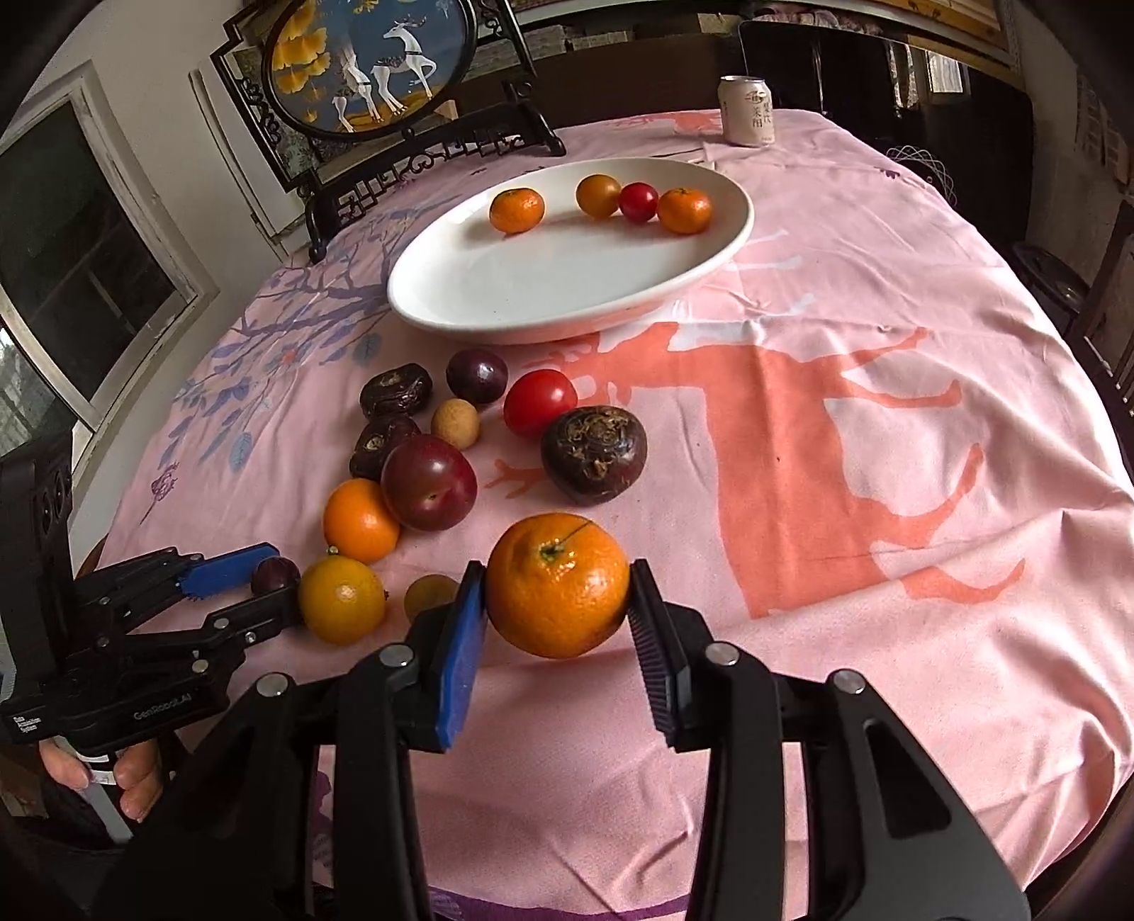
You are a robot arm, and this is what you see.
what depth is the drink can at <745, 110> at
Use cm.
33.8cm.
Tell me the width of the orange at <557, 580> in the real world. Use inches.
1.4in.
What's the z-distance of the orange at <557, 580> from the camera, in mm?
102mm.
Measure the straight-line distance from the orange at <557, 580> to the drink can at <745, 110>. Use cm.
53.0cm.
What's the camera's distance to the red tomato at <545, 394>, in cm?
18.2cm.
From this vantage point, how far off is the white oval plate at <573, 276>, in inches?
10.3in.
